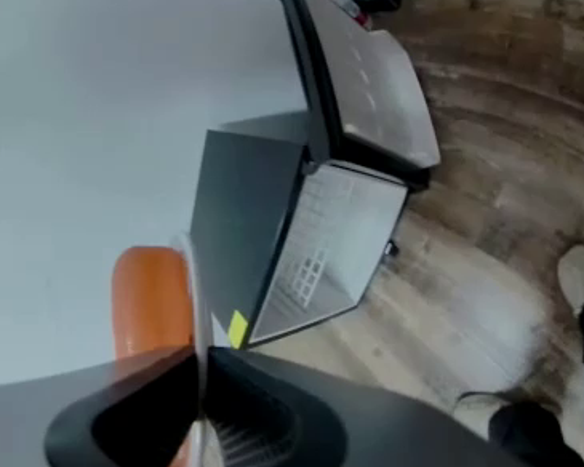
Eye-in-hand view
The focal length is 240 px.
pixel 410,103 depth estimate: 57.3cm.
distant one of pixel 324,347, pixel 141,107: Pixel 324,347.
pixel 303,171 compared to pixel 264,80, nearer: Pixel 303,171.
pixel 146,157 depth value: 49.1cm.
